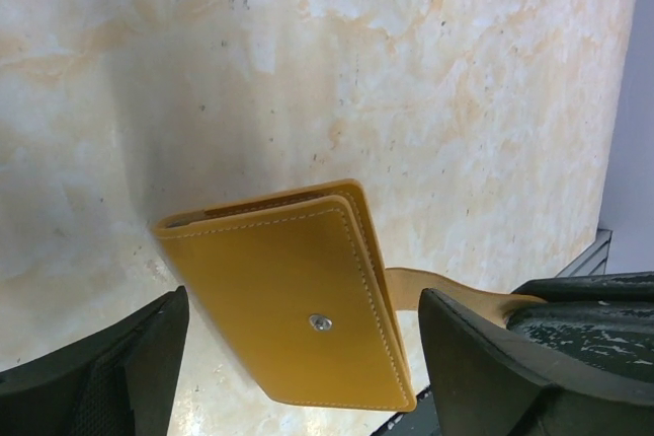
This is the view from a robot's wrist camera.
(1) Which way must you shift to be aligned with the wallet at pixel <272, 256>: left or right? Return JSON.
Solution: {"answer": "left"}
(2) How far in front of the end effector tip, along its axis, is the wallet at pixel <272, 256>, in centimeters? Return JSON.
Solution: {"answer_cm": 1}
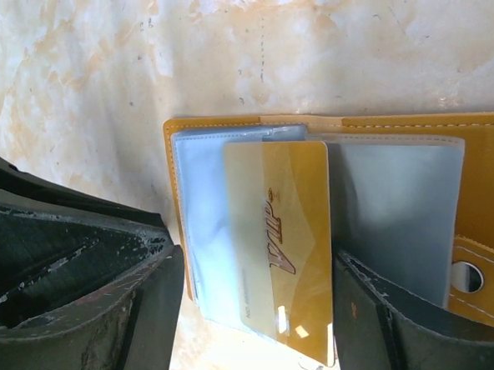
(3) How far in front of the end effector tip, along its axis, is the gold card at pixel <275, 170>, in centimeters? Return JSON.
Solution: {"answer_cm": 1}
